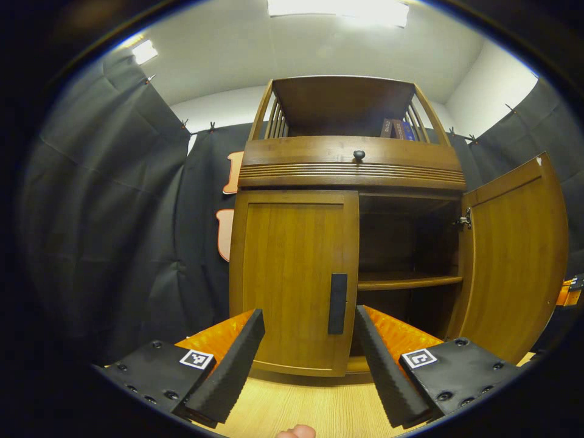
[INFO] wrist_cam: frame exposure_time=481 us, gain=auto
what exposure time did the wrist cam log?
It logged an exposure time of 481 us.
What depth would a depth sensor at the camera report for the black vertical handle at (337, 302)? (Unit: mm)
316 millimetres
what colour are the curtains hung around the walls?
The curtains are black.
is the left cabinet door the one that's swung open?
No, the left door is closed and it's the right one that's open.
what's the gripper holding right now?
Nothing, the jaws are apart with nothing between them.
